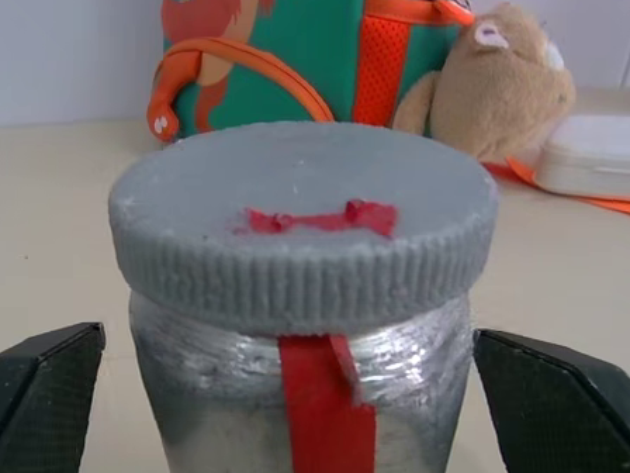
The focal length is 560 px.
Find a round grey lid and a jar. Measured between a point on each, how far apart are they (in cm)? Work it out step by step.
Round grey lid: pixel (191, 252), depth ≈ 6.0 cm
Jar: pixel (301, 259), depth ≈ 5.7 cm
Difference in the image plane ≈ 1.2 cm
Depth difference = 6.0 − 5.7 = 0.3 cm
Straight-line distance = √(difference in the image plane² + depth difference²) = √(1.2² + 0.3²) = 1.2 cm
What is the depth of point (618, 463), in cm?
6.3
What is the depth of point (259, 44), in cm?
37.3
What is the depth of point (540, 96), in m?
0.296
